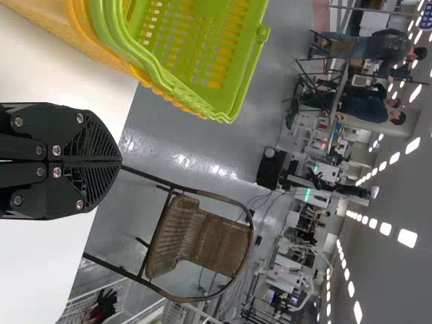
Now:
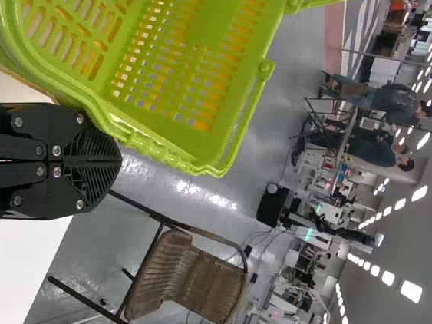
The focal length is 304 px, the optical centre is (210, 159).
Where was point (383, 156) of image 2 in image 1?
[375, 111]
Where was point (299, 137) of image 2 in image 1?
[292, 100]
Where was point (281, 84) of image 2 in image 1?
[271, 47]
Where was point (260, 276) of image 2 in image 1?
[264, 238]
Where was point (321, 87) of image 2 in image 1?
[311, 48]
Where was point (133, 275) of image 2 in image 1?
[147, 241]
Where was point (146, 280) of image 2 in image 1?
[161, 242]
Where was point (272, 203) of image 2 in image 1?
[271, 166]
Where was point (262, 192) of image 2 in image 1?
[260, 157]
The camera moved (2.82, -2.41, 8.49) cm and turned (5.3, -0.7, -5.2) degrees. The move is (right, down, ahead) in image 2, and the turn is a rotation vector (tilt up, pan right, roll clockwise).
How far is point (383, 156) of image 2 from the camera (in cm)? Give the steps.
In image 1: (375, 111)
Lens distortion: small
Corrected for the turn = (375, 111) rotated by (-5.3, 0.7, 5.2) degrees = (381, 154)
Parallax in x = 381 − 383 = -2 px, too small to triangulate
Depth ≈ 511.5 cm
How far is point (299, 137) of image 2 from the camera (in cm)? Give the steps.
In image 1: (292, 100)
Lens distortion: small
Corrected for the turn = (292, 100) rotated by (-5.3, 0.7, 5.2) degrees = (299, 136)
Parallax in y = 136 − 137 = -1 px, too small to triangulate
Depth ≈ 491.2 cm
